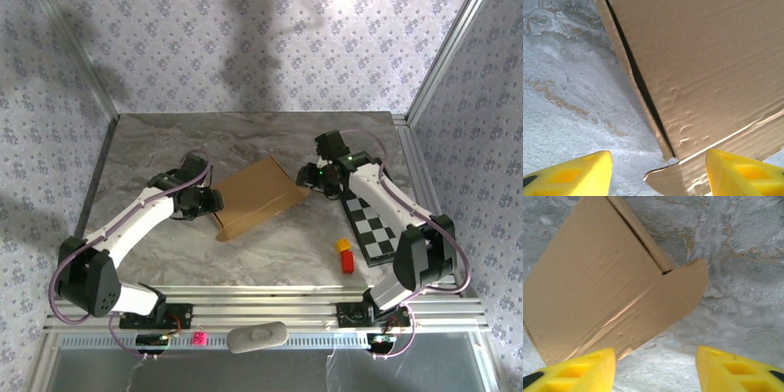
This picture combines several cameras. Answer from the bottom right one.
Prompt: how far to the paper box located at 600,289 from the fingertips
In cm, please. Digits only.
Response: 14.6

